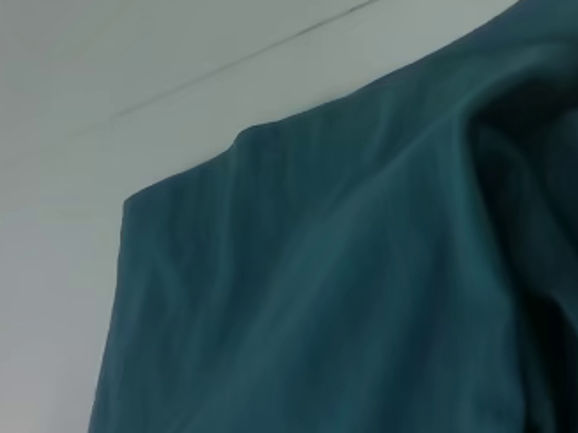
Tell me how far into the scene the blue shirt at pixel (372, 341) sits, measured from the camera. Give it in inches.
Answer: 13.7 inches
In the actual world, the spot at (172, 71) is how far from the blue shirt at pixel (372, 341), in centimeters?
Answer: 26.2 centimeters
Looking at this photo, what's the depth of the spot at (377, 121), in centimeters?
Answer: 43.4 centimeters
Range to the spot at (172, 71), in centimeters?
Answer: 56.4 centimeters
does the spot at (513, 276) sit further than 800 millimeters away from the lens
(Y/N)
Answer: N
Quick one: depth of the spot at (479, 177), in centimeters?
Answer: 32.8 centimeters
